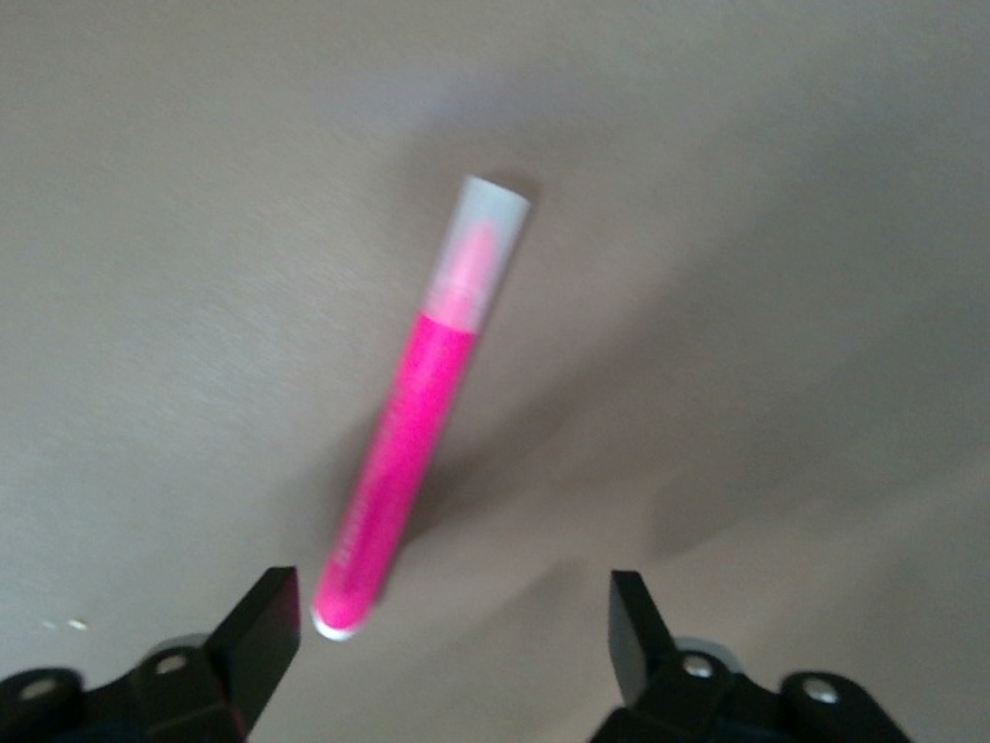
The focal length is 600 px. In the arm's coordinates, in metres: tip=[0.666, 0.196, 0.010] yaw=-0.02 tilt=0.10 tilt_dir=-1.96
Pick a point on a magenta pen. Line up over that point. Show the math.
Magenta pen: pixel (489, 215)
Where the gripper would land: (460, 583)
Offset right in the image: about 0.010 m
Offset up in the image: about 0.100 m
Image right, in the arm's axes = (cos(yaw), sin(yaw)) = (cos(-0.02), sin(-0.02)) = (1.000, -0.020)
Image up, in the arm's axes = (-sin(yaw), cos(yaw)) = (0.020, 1.000)
Move = offset right * image right + offset up * image up = 0.010 * (1.000, -0.020) + 0.100 * (0.020, 1.000) = (0.012, 0.100) m
Goal = tip + move = (0.666, 0.196) + (0.012, 0.100) = (0.678, 0.296) m
Distance to move = sqrt(0.012^2 + 0.100^2) = 0.101 m
Already lined up (within 0.02 m)? 0.101 >= 0.02, so no
